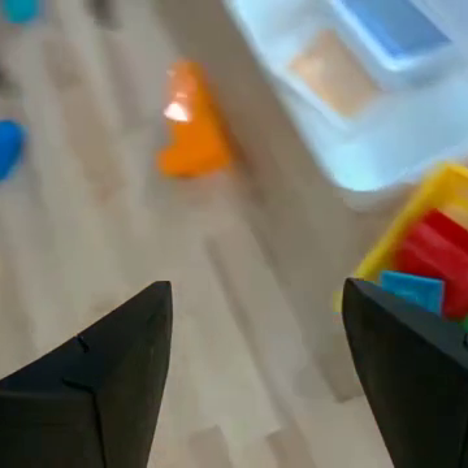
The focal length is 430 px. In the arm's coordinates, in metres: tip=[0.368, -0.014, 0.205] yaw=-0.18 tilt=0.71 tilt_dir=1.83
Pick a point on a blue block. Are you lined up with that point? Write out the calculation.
Blue block: at (417, 290)
Spot straight below the gripper: (346, 333)
Offset right in the image: about 0.046 m
Offset up in the image: about 0.022 m
Image right, in the arm's axes = (cos(yaw), sin(yaw)) = (cos(-0.18), sin(-0.18)) = (0.984, -0.179)
Image up, in the arm's axes = (-sin(yaw), cos(yaw)) = (0.179, 0.984)
Move = offset right * image right + offset up * image up = 0.046 * (0.984, -0.179) + 0.022 * (0.179, 0.984) = (0.049, 0.013) m
New position = tip + move = (0.368, -0.014) + (0.049, 0.013) = (0.417, -0.001) m
Length of the move = sqrt(0.049^2 + 0.013^2) = 0.051 m
Lined up (within 0.02 m)? 0.051 >= 0.02, so no
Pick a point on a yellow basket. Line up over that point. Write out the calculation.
Yellow basket: at (455, 190)
Spot straight below the gripper: (346, 333)
Offset right in the image: about 0.076 m
Offset up in the image: about 0.084 m
Image right, in the arm's axes = (cos(yaw), sin(yaw)) = (cos(-0.18), sin(-0.18)) = (0.984, -0.179)
Image up, in the arm's axes = (-sin(yaw), cos(yaw)) = (0.179, 0.984)
Move = offset right * image right + offset up * image up = 0.076 * (0.984, -0.179) + 0.084 * (0.179, 0.984) = (0.090, 0.069) m
New position = tip + move = (0.368, -0.014) + (0.090, 0.069) = (0.458, 0.055) m
Length of the move = sqrt(0.090^2 + 0.069^2) = 0.113 m
Lined up before moving (within 0.02 m)? 0.113 >= 0.02, so no
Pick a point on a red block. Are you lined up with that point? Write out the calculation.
Red block: at (429, 258)
Spot straight below the gripper: (346, 333)
Offset right in the image: about 0.055 m
Offset up in the image: about 0.039 m
Image right, in the arm's axes = (cos(yaw), sin(yaw)) = (cos(-0.18), sin(-0.18)) = (0.984, -0.179)
Image up, in the arm's axes = (-sin(yaw), cos(yaw)) = (0.179, 0.984)
Move = offset right * image right + offset up * image up = 0.055 * (0.984, -0.179) + 0.039 * (0.179, 0.984) = (0.061, 0.029) m
New position = tip + move = (0.368, -0.014) + (0.061, 0.029) = (0.429, 0.015) m
Length of the move = sqrt(0.061^2 + 0.029^2) = 0.068 m
Lined up (within 0.02 m)? 0.068 >= 0.02, so no
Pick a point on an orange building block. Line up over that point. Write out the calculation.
Orange building block: at (195, 155)
Spot straight below the gripper: (346, 333)
Offset right in the image: about -0.102 m
Offset up in the image: about 0.138 m
Image right, in the arm's axes = (cos(yaw), sin(yaw)) = (cos(-0.18), sin(-0.18)) = (0.984, -0.179)
Image up, in the arm's axes = (-sin(yaw), cos(yaw)) = (0.179, 0.984)
Move = offset right * image right + offset up * image up = -0.102 * (0.984, -0.179) + 0.138 * (0.179, 0.984) = (-0.076, 0.154) m
New position = tip + move = (0.368, -0.014) + (-0.076, 0.154) = (0.292, 0.140) m
Length of the move = sqrt((-0.076)^2 + 0.154^2) = 0.172 m
Lined up before moving (within 0.02 m)? 0.172 >= 0.02, so no
